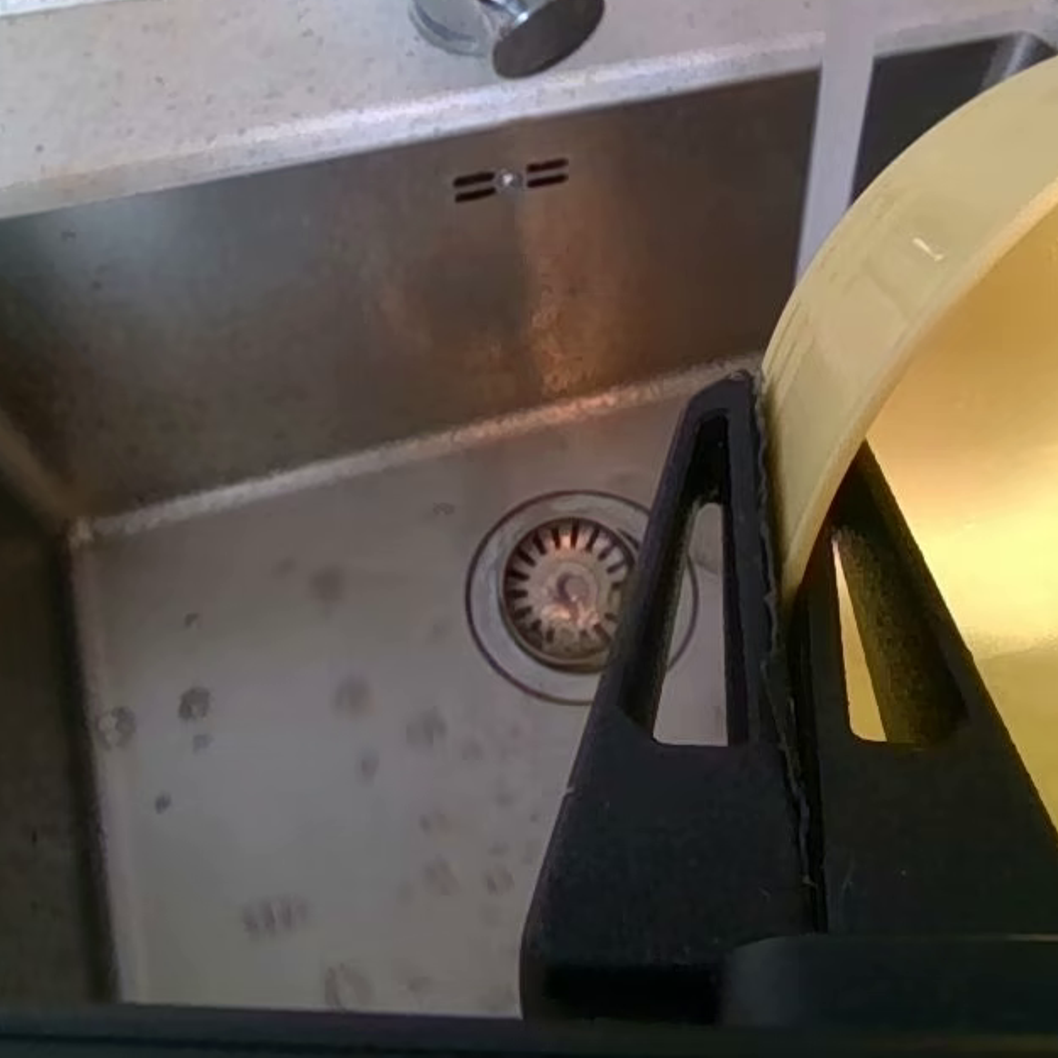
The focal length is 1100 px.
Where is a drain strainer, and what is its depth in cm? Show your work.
Position in the image: (556, 556)
Endpoints: (519, 685), (574, 493)
Apparent size = sqrt((574 - 519)**2 + (685 - 493)**2) = 200 px
Actual size ~ 10.0 cm
Depth = focal length * actual size / apparent size = 1100 * 10.0 / 200 = 55.0 cm
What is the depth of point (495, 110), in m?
0.41
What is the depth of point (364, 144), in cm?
40.5
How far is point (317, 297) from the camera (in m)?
0.46
